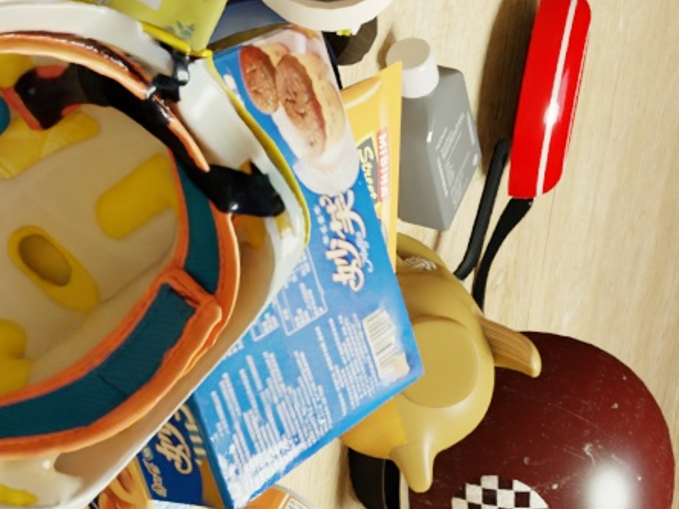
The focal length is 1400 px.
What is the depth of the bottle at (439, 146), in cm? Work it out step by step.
Edge pixels: (426, 41), (444, 231)
Actual size ≈ 15.2 cm
Apparent size = √((444 − 426)² + (231 − 41)²) = 191 px
Depth = focal length × actual size / apparent size = 1400 × 15.2 / 191 = 111.4 cm
